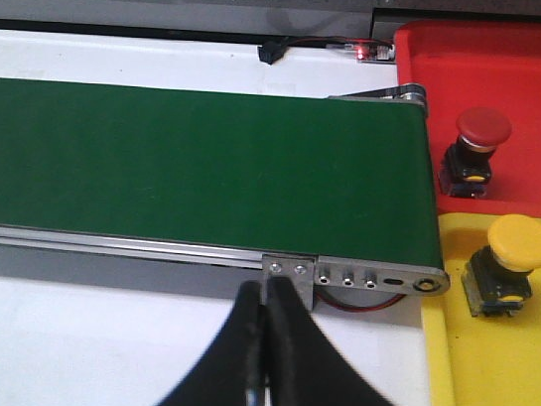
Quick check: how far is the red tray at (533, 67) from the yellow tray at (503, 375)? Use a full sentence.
A string stretched from the red tray at (533, 67) to the yellow tray at (503, 375) would measure 0.333 meters.
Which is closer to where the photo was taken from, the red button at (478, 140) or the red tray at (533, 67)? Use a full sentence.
Between the red button at (478, 140) and the red tray at (533, 67), the one closer to the camera is the red button.
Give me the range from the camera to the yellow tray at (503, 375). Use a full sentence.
Relative to the camera, the yellow tray at (503, 375) sits at a depth of 0.315 meters.
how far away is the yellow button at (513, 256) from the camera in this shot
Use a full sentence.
The photo places the yellow button at (513, 256) at a depth of 0.284 meters.
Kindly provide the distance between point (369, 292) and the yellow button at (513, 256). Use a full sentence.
The segment joining point (369, 292) and the yellow button at (513, 256) has a length of 0.103 meters.
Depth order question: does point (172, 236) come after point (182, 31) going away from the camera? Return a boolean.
False
